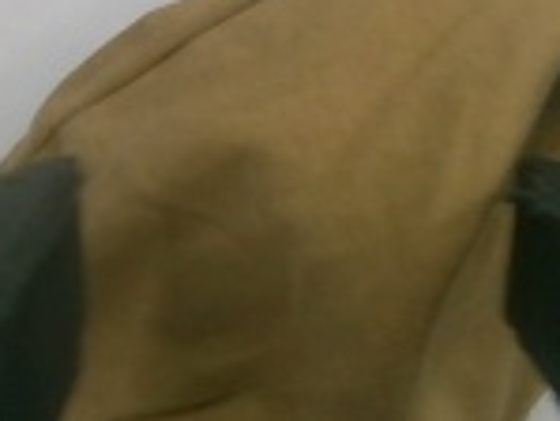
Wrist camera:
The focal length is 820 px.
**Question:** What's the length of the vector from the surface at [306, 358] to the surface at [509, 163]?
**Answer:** 3.4 cm.

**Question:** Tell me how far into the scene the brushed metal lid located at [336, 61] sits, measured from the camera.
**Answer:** Not in the image.

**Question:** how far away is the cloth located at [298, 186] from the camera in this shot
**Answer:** 9.6 cm.

